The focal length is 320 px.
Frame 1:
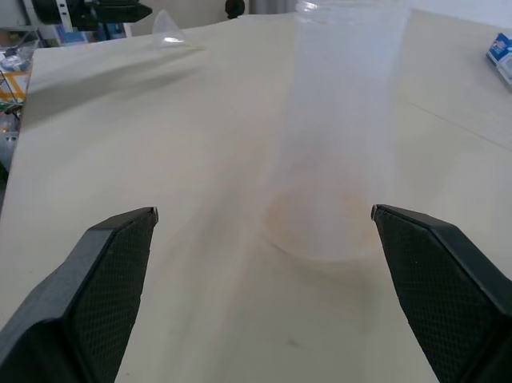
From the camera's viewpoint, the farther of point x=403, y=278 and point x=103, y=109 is point x=103, y=109.
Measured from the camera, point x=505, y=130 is 32 centimetres away.
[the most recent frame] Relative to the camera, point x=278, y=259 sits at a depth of 20 centimetres.
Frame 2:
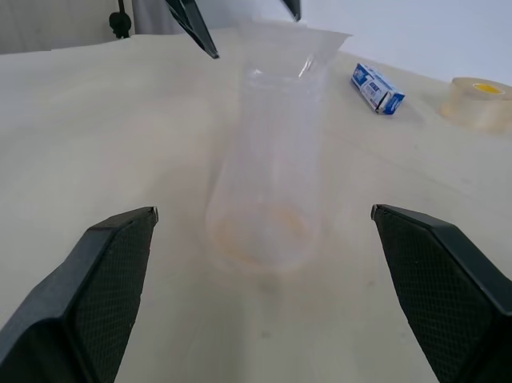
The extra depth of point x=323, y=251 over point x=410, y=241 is 17 centimetres.
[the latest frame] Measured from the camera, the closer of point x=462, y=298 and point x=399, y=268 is point x=462, y=298.
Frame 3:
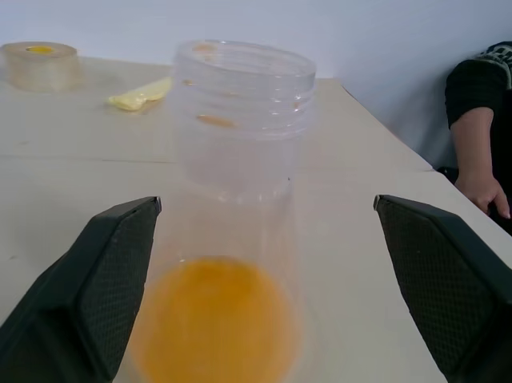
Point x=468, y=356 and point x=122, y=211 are 8 centimetres apart.
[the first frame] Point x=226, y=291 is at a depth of 18 centimetres.
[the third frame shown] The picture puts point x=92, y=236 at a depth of 7 centimetres.
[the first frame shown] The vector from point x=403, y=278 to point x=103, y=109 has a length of 40 centimetres.
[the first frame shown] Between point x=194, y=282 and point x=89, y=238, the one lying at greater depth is point x=194, y=282.
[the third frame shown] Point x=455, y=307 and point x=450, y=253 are 1 centimetre apart.
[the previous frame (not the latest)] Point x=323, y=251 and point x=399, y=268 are 17 centimetres apart.
